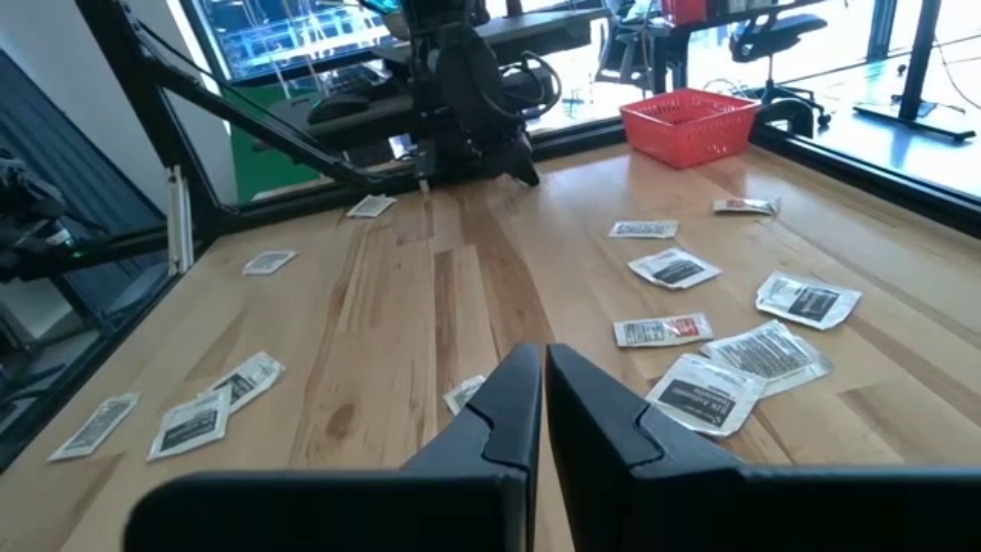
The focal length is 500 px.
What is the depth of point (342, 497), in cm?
3.5
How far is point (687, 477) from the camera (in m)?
0.044
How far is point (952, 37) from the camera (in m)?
2.838
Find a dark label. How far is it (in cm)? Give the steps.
Location: (690, 397)
Edges: (667, 387), (728, 415)
Apparent size = √((728 − 667)² + (415 − 387)²) = 67 px
Actual size ≈ 3.6 cm
Distance = focal length × actual size / apparent size = 500 × 3.6 / 67 = 26.9 cm
